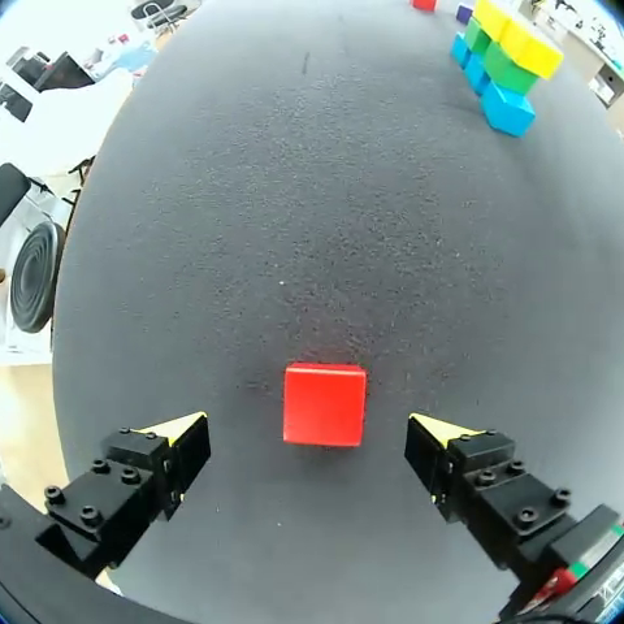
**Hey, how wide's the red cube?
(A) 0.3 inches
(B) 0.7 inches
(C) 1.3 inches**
C

